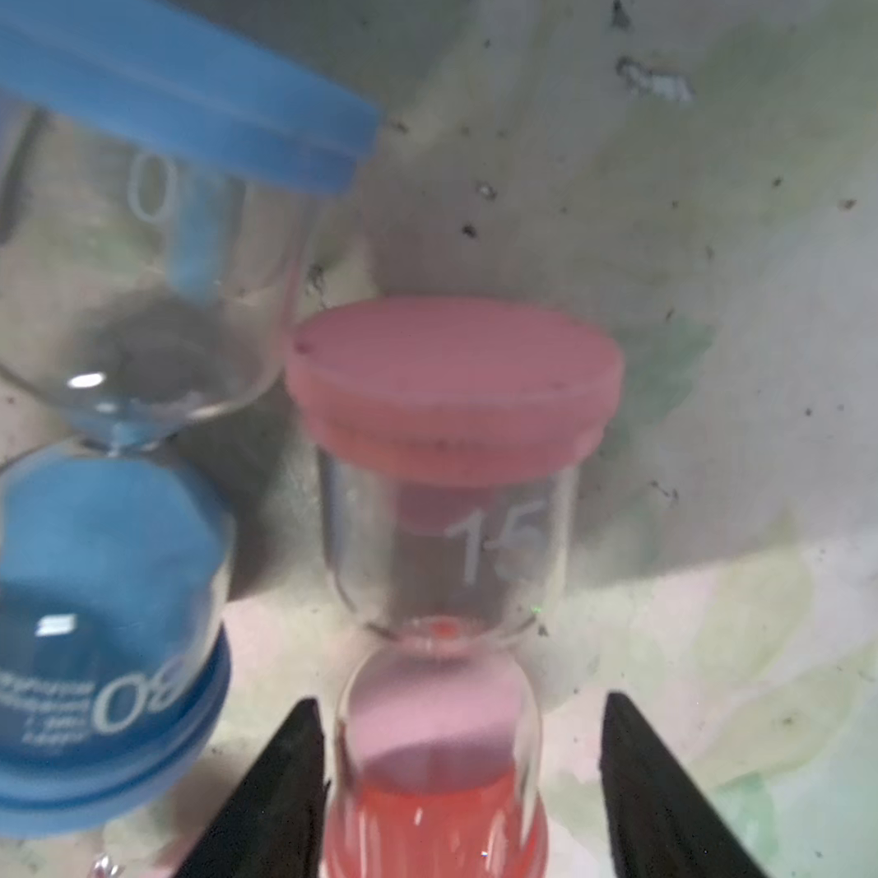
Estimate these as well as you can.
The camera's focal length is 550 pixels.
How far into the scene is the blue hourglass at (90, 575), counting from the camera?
3 inches
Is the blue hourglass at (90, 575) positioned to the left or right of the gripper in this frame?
left
